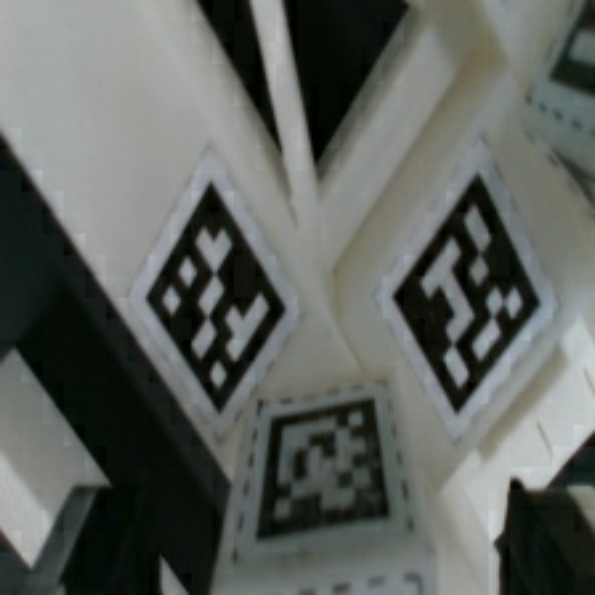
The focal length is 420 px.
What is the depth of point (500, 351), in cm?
8.1
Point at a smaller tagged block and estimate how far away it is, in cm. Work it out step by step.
Pixel: (322, 500)
Edge pixels: (235, 488), (415, 488)
Size in pixels = 415 - 235 = 180 px
True size ≈ 2.8 cm
Depth = focal length · true size / size in pixels = 420 · 2.8 / 180 = 6.5 cm
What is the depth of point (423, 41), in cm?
7.8
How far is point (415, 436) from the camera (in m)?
0.085
